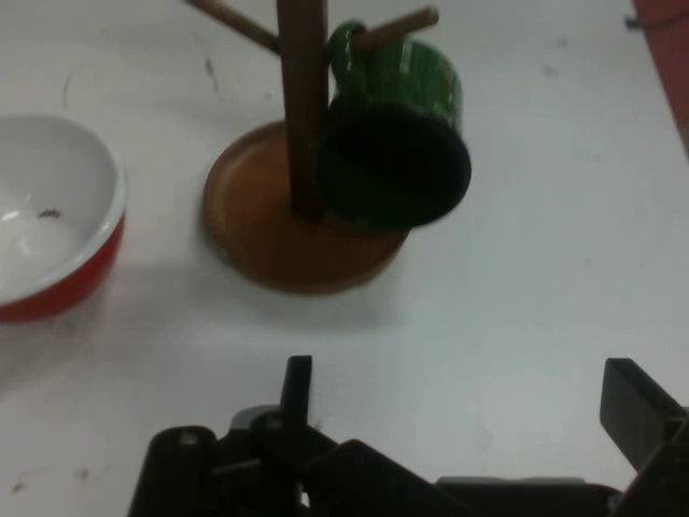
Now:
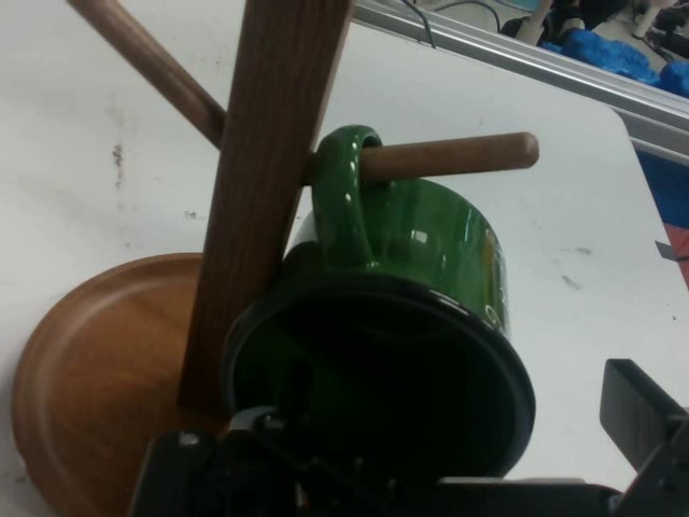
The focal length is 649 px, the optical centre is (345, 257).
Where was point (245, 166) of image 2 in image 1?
[294, 63]
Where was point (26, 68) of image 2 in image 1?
[127, 21]
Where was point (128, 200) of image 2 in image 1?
[226, 97]
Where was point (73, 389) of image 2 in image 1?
[235, 214]
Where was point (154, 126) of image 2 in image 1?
[225, 39]
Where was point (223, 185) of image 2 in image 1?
[285, 76]
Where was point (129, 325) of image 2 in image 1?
[254, 174]
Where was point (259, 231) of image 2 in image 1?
[310, 95]
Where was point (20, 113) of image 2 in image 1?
[138, 56]
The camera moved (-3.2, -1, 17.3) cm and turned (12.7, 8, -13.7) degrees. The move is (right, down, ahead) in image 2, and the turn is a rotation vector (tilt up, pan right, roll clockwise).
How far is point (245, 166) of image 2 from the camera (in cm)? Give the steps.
Same point in image 1: (294, 63)
Lens distortion: small
Corrected for the turn = (294, 63) rotated by (-12.7, -8, 13.7) degrees = (236, 192)
Disparity in y = 192 - 166 = 26 px
Pixels from centre = 192 - 257 = -65 px
Depth = (focal length × move down - pixels from centre × move ahead) / disparity = (649 × (-1) - (-65) × 17.3) / 26 = (-649 - (-1124.5)) / 26 = 475.5 / 26 = 18.3 cm
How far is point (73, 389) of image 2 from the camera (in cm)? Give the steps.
Same point in image 1: (235, 214)
Lens distortion: small
Corrected for the turn = (235, 214) rotated by (-12.7, -8, 13.7) degrees = (135, 321)
Disparity in y = 321 - 389 = -68 px
Pixels from centre = 321 - 257 = 64 px
Depth = (focal length × move down - pixels from centre × move ahead) / disparity = (649 × (-1) - 64 × 17.3) / (-68) = (-649 - 1107.2) / (-68) = -1756.2 / (-68) = 25.8 cm
